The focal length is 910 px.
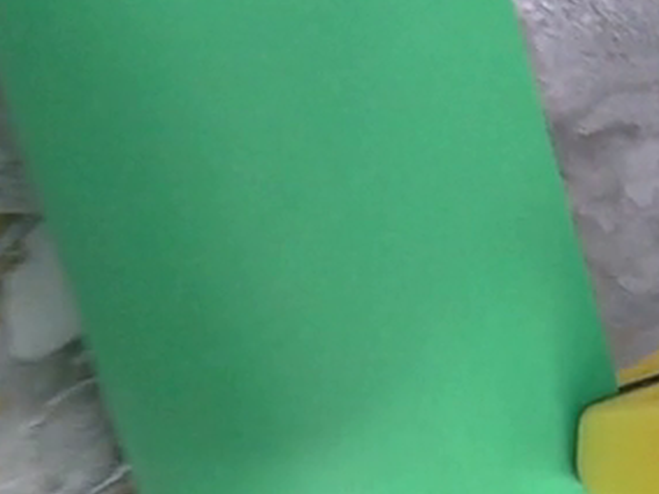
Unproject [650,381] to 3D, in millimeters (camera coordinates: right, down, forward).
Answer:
(56, 23, 153)

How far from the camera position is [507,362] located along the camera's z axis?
5.93 inches

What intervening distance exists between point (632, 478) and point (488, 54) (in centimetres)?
7.5

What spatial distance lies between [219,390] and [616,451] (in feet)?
0.215

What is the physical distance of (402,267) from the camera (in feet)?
0.471

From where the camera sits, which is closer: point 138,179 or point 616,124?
point 138,179

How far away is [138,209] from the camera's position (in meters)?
0.129

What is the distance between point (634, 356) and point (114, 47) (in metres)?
0.133

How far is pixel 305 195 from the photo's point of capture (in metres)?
0.137

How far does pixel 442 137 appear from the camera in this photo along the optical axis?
14.9 cm

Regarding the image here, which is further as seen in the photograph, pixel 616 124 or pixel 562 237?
pixel 616 124

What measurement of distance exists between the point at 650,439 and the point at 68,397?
3.47 inches

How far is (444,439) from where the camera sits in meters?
0.145

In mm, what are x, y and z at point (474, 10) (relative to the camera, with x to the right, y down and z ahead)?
(24, -39, 154)

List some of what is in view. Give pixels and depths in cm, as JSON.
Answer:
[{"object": "paper", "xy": [351, 351], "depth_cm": 13.9}]

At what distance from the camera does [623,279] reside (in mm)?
201

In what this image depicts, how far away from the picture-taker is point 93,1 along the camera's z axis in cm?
12.6

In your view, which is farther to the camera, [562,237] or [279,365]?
[562,237]
